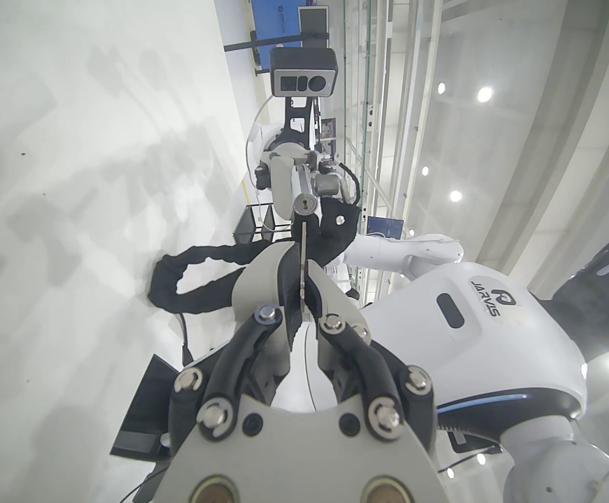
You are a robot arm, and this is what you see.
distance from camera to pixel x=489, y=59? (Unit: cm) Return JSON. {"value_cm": 348.2}
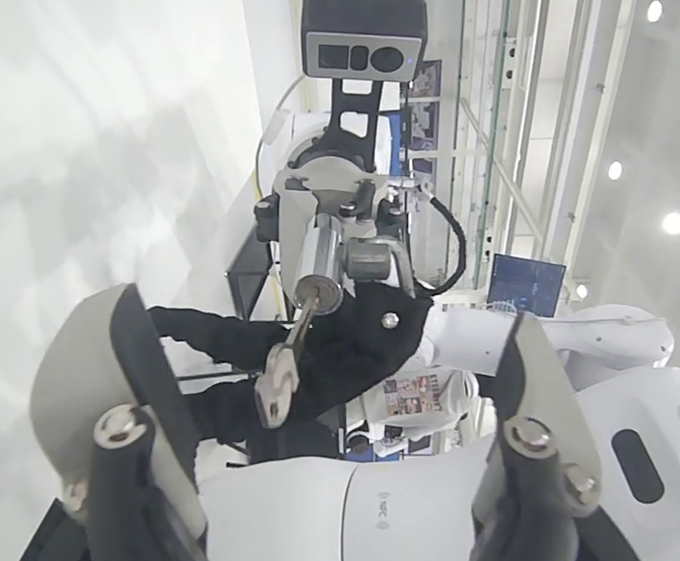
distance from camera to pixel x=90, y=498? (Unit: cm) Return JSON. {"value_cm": 7.1}
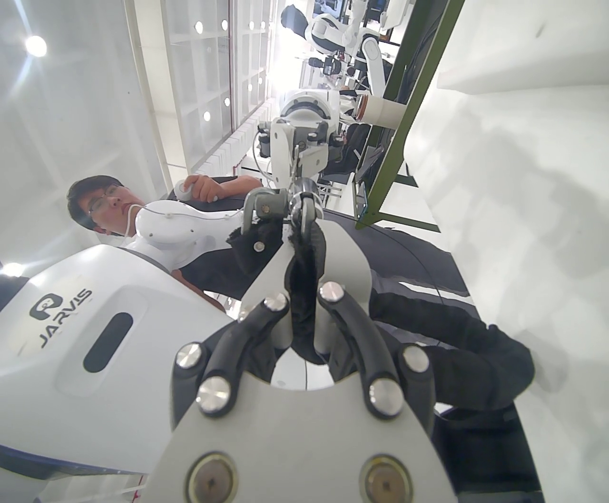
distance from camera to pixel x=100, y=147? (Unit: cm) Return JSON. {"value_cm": 370.2}
